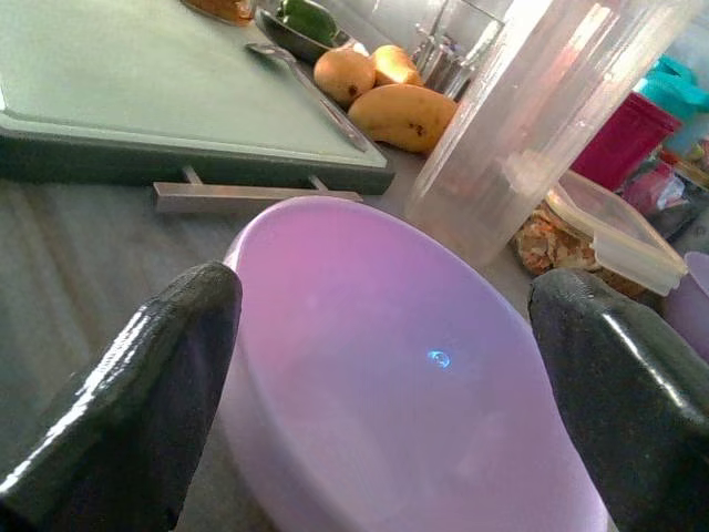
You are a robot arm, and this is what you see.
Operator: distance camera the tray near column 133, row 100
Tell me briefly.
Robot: Roughly 26.2 cm from the viewpoint.
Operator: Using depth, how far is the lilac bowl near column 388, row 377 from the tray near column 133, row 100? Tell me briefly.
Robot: Approximately 21.5 cm.
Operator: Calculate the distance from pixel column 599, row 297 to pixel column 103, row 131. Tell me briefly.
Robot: ~23.4 cm
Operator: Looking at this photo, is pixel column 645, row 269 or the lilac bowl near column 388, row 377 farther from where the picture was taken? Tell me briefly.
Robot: It would be pixel column 645, row 269.
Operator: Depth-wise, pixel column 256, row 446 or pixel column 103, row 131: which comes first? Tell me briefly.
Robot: Pixel column 256, row 446 is closer to the camera.
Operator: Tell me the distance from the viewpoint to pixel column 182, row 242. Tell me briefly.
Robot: 21.7 cm, roughly.
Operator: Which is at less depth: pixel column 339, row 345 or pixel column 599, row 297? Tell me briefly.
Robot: Pretty sure it's pixel column 599, row 297.
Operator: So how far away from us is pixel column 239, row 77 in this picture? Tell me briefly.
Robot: The camera is 36.8 cm from pixel column 239, row 77.
